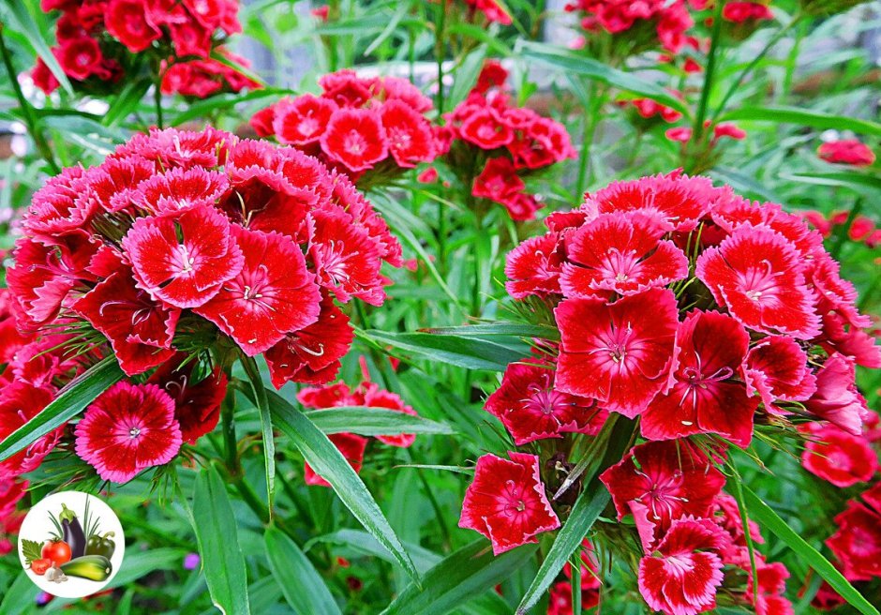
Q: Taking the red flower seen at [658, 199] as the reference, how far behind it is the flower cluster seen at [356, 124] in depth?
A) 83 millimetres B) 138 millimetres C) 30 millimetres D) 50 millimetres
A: A) 83 millimetres
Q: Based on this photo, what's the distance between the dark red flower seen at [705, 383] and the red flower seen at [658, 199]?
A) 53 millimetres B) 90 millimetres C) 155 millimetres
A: A) 53 millimetres
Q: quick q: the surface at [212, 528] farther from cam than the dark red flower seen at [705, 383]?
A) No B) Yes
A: B) Yes
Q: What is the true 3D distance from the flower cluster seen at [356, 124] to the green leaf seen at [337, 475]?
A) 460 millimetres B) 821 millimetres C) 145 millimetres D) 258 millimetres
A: C) 145 millimetres
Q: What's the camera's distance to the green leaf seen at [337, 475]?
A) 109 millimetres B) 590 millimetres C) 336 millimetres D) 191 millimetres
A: D) 191 millimetres
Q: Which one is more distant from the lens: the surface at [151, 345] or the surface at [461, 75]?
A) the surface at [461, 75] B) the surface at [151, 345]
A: A) the surface at [461, 75]
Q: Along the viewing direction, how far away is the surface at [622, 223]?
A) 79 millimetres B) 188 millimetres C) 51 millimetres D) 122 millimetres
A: B) 188 millimetres
